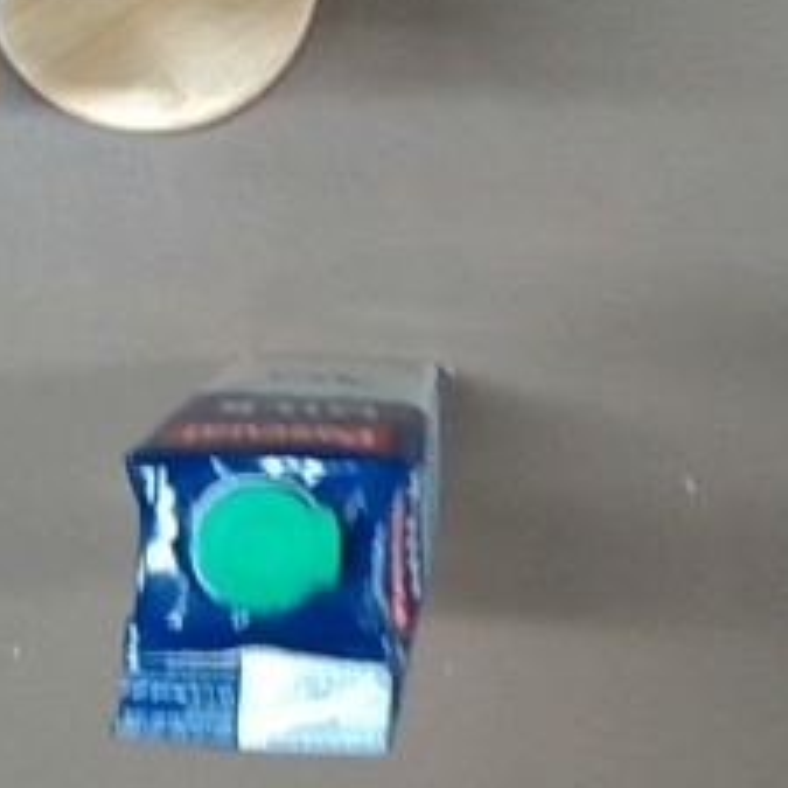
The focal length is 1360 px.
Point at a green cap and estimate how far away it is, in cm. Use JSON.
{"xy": [267, 541], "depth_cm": 32.7}
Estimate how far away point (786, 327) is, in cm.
51.8
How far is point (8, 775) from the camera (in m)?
0.549
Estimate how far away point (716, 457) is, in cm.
52.5
